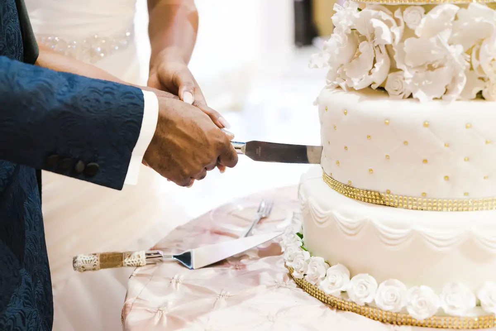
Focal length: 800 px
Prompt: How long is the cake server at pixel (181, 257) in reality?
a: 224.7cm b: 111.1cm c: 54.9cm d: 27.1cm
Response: d

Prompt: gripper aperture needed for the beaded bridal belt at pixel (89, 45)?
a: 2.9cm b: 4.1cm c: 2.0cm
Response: b

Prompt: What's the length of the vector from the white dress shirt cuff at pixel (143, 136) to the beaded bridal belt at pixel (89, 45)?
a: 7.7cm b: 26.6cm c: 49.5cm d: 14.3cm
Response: c

